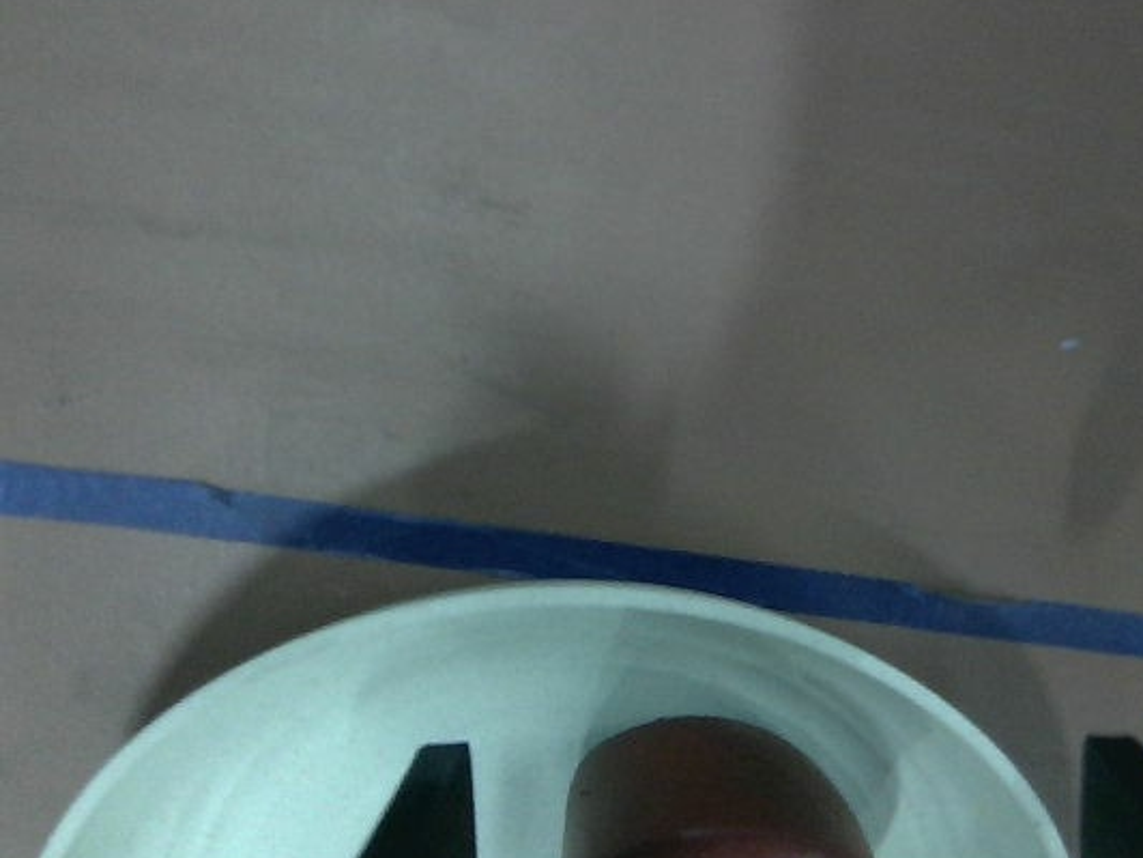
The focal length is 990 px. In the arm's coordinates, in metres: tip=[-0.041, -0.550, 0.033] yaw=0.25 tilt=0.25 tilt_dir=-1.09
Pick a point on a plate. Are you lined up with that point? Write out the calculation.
Plate: at (250, 794)
Spot straight below the gripper: (752, 672)
Offset right in the picture ≈ -0.095 m
Offset up in the picture ≈ -0.023 m
Picture right, in the arm's axes = (cos(yaw), sin(yaw)) = (cos(0.25), sin(0.25)) = (0.969, 0.247)
Picture up, in the arm's axes = (-sin(yaw), cos(yaw)) = (-0.247, 0.969)
Move = offset right × picture right + offset up × picture up = -0.095 × (0.969, 0.247) + (-0.023) × (-0.247, 0.969) = (-0.086, -0.046) m
Goal = tip + move = (-0.041, -0.550) + (-0.086, -0.046) = (-0.127, -0.596) m
Distance to move = √((-0.086)² + (-0.046)²) = 0.098 m
Lined up (within 0.02 m)? 0.098 ≥ 0.02, so no
